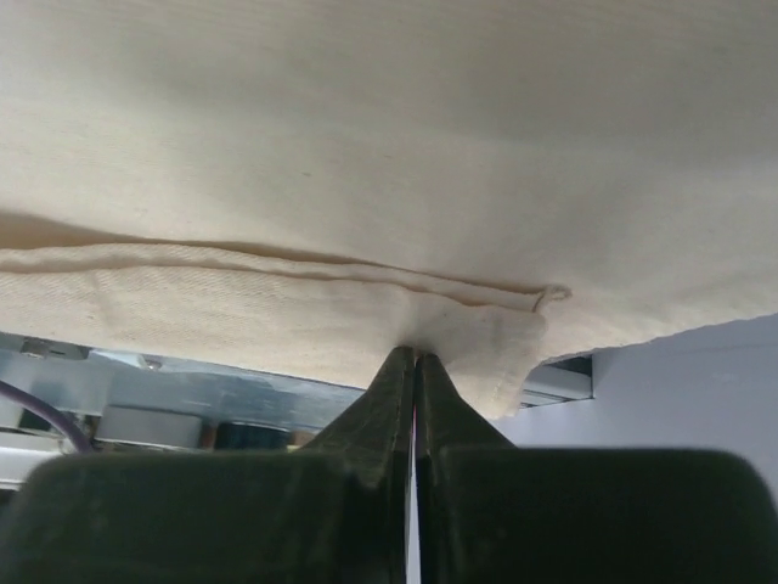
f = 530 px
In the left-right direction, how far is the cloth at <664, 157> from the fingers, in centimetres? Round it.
4 centimetres right
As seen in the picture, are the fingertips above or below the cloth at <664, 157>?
below
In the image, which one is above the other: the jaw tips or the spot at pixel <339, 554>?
the jaw tips
